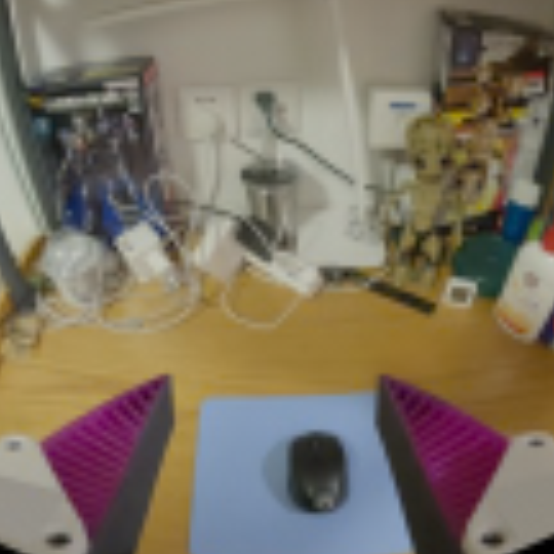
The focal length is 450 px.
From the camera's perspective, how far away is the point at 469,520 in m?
0.08

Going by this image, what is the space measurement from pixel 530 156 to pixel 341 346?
43.0 cm

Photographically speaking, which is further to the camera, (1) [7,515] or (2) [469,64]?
(2) [469,64]

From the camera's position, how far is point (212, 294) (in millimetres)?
668

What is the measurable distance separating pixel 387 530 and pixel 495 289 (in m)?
0.39

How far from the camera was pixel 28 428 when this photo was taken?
0.50m

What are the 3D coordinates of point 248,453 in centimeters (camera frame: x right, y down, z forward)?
(-3.1, 20.3, 48.3)

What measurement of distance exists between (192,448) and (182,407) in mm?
59

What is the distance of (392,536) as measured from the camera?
0.40 meters

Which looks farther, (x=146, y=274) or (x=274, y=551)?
(x=146, y=274)

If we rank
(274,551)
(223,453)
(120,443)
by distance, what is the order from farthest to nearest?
(223,453)
(274,551)
(120,443)

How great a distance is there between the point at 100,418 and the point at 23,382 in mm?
529

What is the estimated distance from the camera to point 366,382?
1.795 feet

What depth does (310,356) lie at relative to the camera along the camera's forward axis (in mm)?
581

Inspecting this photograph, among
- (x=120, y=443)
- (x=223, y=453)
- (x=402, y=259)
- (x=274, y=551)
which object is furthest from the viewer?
(x=402, y=259)

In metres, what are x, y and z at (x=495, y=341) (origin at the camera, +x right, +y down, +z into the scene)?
(0.304, 0.099, 0.575)

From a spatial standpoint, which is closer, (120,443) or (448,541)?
(448,541)

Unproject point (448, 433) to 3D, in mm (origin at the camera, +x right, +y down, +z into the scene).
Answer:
(49, 47, 118)

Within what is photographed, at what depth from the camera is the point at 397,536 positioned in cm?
40.0

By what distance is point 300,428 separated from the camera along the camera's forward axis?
50.6 cm

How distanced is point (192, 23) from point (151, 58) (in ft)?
0.26

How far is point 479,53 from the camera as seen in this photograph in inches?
20.14

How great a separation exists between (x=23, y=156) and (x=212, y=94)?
34.7 cm
